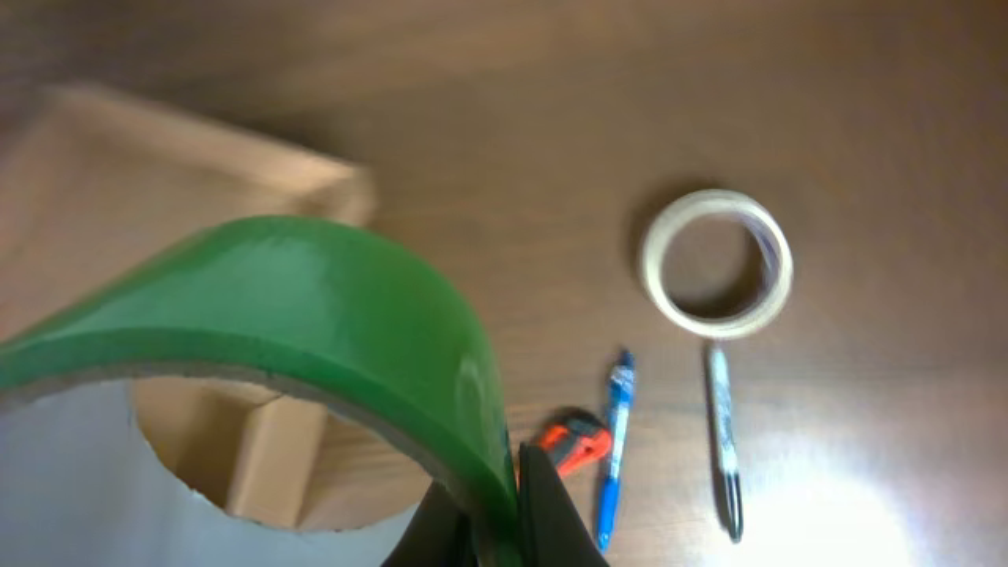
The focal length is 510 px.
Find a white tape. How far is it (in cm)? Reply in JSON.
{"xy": [709, 203], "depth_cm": 33.6}
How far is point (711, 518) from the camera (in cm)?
36.2
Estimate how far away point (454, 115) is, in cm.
37.3
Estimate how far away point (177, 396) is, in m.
0.393
